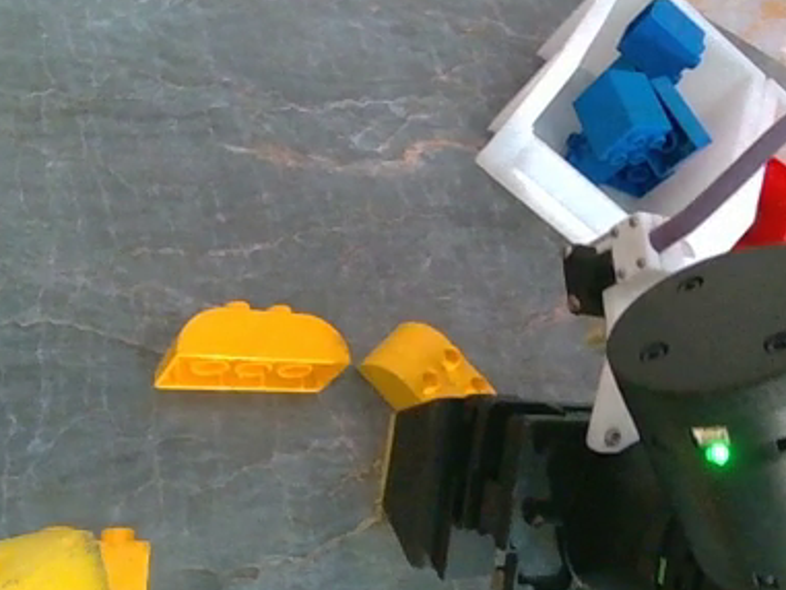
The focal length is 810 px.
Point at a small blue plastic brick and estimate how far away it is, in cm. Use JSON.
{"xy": [659, 44], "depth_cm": 47.8}
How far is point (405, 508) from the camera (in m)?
0.28
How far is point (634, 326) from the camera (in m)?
0.19
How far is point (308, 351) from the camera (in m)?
0.30
